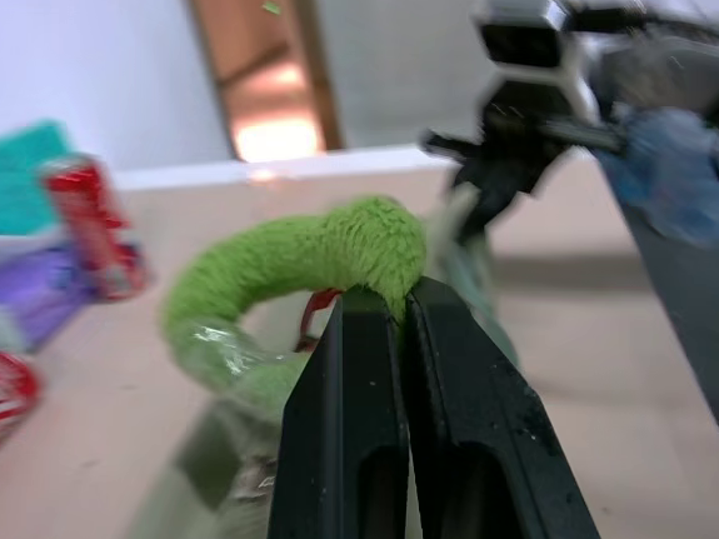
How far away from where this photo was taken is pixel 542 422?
0.062 m

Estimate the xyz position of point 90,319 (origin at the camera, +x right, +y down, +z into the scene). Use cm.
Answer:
(-26.2, 4.9, 46.7)

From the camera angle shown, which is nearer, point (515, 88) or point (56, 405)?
point (515, 88)

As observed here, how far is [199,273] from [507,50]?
21.2 cm

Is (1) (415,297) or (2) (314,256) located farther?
(2) (314,256)

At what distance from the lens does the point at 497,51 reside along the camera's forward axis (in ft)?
0.857

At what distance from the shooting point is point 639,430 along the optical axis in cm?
28.6

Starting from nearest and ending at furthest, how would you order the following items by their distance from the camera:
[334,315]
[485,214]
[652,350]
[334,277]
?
[334,315], [334,277], [485,214], [652,350]

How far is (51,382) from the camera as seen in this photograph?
399 mm

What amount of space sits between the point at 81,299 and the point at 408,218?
1.575 feet

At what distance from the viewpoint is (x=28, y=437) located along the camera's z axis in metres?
0.352

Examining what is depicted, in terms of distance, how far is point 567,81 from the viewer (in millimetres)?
261

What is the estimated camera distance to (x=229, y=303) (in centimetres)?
12.1

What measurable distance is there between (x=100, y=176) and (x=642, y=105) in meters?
0.450

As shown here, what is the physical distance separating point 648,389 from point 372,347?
30.6 cm

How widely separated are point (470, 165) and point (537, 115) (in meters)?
0.043

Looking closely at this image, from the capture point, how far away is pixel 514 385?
0.066 meters

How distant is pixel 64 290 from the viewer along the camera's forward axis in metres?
0.459

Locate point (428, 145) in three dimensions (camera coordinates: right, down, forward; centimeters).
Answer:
(4.5, -8.1, 32.2)

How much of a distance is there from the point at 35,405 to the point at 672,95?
50.9cm

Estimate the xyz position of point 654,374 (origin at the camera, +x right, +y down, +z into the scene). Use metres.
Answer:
(0.190, 0.068, 0.318)

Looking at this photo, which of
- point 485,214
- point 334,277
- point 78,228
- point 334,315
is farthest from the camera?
point 78,228

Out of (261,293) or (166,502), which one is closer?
(261,293)
